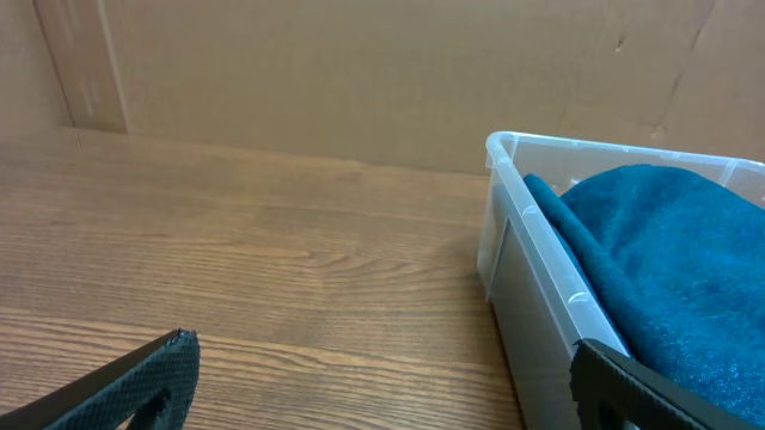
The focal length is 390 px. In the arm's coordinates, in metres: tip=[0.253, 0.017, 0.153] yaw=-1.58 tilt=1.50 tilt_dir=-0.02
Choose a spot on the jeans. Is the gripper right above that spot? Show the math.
Jeans: at (669, 256)
Where the gripper would land: below the picture
Gap right in the picture ≈ 0.201 m
Gap up in the picture ≈ 0.145 m
Picture right, in the arm's axes = (cos(yaw), sin(yaw)) = (cos(-1.58), sin(-1.58)) = (-0.009, -1.000)
Picture up, in the arm's axes = (-sin(yaw), cos(yaw)) = (1.000, -0.009)
Move = gap right × picture right + gap up × picture up = 0.201 × (-0.009, -1.000) + 0.145 × (1.000, -0.009) = (0.143, -0.202) m
Goal = tip + move = (0.253, 0.017) + (0.143, -0.202) = (0.396, -0.185) m
Distance to move = √(0.143² + (-0.202)²) = 0.247 m
Lined up (within 0.02 m)? 0.247 ≥ 0.02, so no
